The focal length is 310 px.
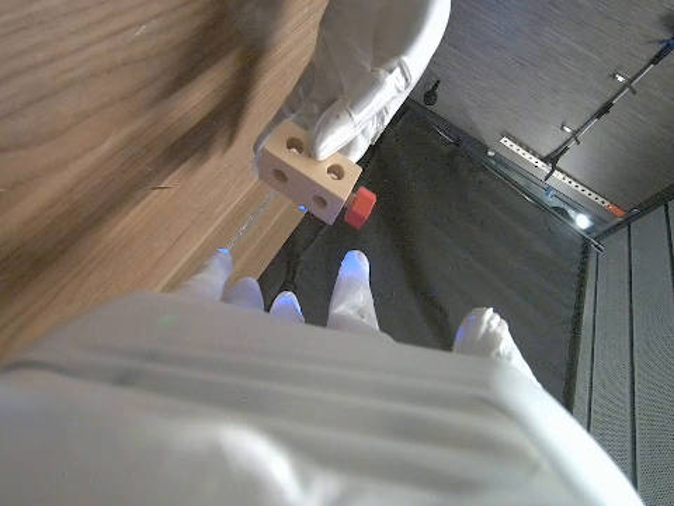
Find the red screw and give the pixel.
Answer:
(358, 207)

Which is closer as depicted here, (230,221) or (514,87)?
(230,221)

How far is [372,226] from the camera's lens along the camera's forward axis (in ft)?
2.88

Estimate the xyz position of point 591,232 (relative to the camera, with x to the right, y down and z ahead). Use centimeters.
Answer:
(169.3, -12.1, 219.1)

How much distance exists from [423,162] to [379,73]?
2.911 feet

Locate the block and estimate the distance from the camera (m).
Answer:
(306, 160), 0.223 m

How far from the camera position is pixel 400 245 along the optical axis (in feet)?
2.88

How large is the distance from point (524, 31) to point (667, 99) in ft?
2.41

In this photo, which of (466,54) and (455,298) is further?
(466,54)

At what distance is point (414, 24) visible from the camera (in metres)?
0.21

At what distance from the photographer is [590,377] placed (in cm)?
161.3

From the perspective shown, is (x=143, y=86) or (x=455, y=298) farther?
(x=455, y=298)

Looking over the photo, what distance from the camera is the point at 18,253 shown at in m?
0.17

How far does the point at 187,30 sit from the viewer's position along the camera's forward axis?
19.8 centimetres

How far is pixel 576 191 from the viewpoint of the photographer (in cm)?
213.1

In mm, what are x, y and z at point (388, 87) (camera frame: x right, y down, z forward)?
(35, -105, 222)

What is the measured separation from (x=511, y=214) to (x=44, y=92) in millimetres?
1167

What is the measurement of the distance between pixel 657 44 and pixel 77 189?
2.26 m

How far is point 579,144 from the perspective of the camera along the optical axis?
1945 millimetres
